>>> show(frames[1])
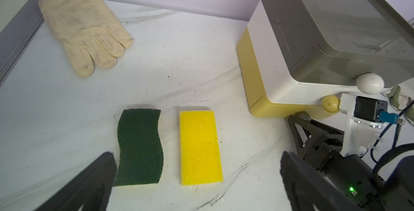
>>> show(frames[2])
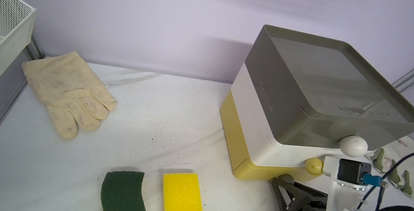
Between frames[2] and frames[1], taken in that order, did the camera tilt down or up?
Down
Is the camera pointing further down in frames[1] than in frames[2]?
Yes
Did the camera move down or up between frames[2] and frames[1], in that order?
Down
